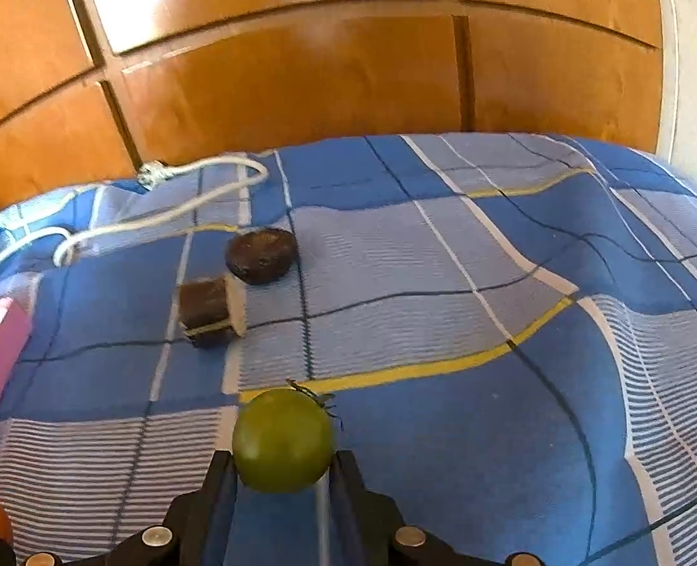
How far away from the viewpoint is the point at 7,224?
353 millimetres

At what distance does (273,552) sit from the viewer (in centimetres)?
10.3

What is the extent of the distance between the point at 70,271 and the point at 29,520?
19.1cm

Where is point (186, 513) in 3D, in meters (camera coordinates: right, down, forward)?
(-0.037, 0.053, 0.074)

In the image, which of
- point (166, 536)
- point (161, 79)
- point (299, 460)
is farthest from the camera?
point (161, 79)

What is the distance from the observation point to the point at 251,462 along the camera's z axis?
3.94 inches

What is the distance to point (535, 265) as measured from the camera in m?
0.218

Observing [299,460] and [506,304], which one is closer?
[299,460]

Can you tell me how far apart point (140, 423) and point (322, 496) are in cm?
9.2

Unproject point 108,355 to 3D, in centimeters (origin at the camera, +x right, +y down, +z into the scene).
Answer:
(-13.2, 3.7, 18.5)

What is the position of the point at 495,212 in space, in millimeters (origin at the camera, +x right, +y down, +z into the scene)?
(107, -54, 270)

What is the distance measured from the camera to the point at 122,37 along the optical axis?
30.6 cm

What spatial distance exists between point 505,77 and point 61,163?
532mm

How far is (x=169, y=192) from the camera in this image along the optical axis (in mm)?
338

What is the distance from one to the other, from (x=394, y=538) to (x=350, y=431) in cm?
7.4

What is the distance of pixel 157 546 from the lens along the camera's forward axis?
0.191ft

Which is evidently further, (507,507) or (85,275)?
(85,275)

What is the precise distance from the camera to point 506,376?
0.514 ft

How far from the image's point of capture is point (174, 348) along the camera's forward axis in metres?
0.189

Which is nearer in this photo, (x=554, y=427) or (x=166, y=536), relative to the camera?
(x=166, y=536)

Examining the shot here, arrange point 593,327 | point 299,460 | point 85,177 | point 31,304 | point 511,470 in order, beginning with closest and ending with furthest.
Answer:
point 299,460
point 511,470
point 593,327
point 31,304
point 85,177

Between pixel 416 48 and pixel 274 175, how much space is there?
8.77 inches

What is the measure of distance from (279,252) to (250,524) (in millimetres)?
149
